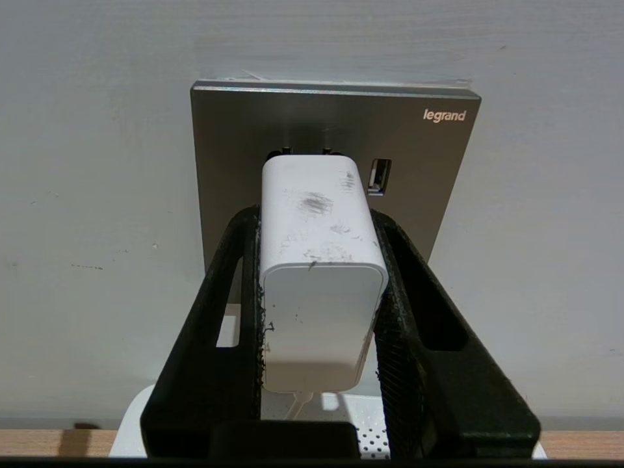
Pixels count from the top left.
Input: What does the white adapter @ (321, 259) measure across? [centimetres]
Output: Edge to edge, the white adapter @ (321, 259) spans 2.9 centimetres.
Input: Actual length of the white adapter @ (321, 259), please. [centimetres]
Output: The object referred to as the white adapter @ (321, 259) is roughly 6.9 centimetres long.
Input: Please report the distance between the lens and the white adapter @ (321, 259). [centimetres]
Output: From the look of it, the white adapter @ (321, 259) is 9.5 centimetres from the camera.
